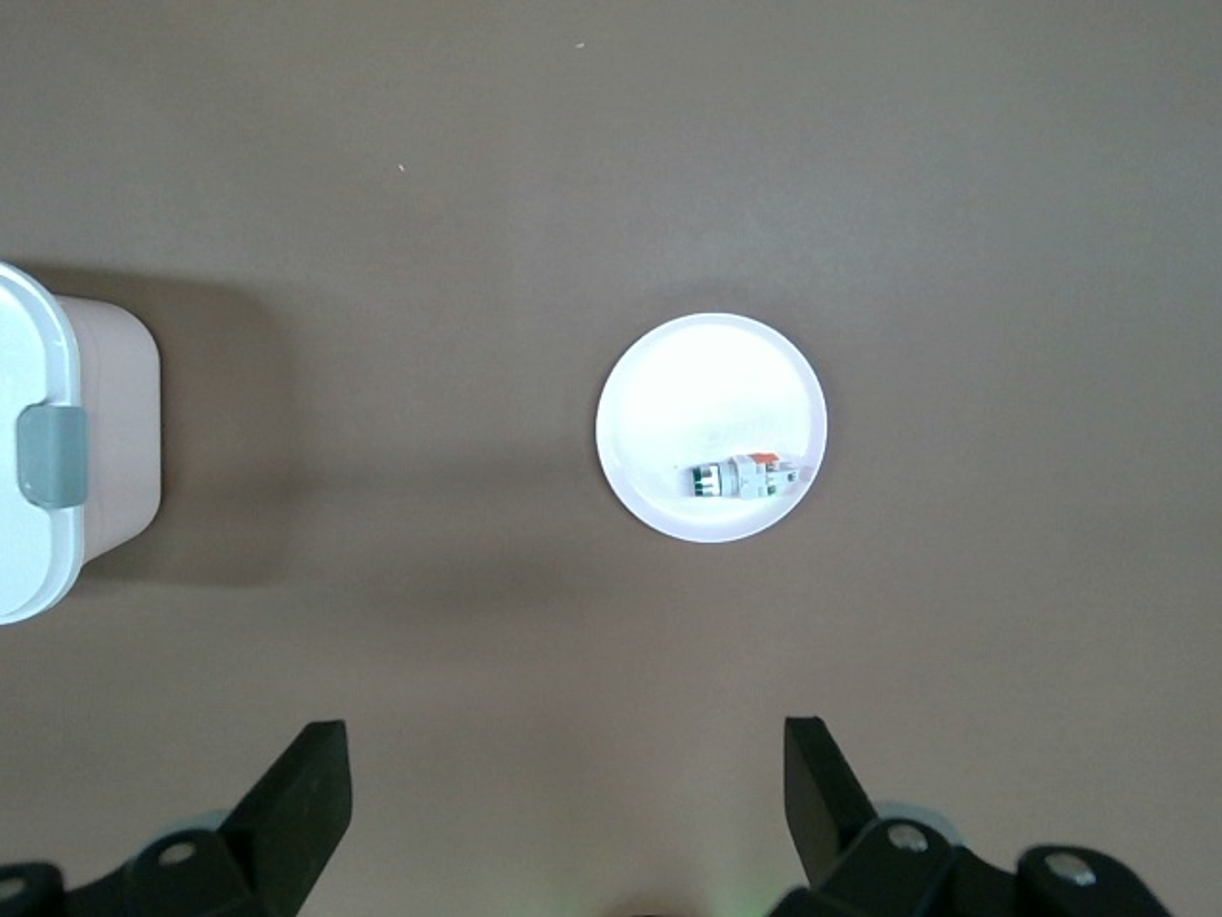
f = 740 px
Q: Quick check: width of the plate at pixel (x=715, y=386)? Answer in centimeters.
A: 18.5
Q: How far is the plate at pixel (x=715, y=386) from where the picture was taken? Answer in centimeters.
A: 60.1
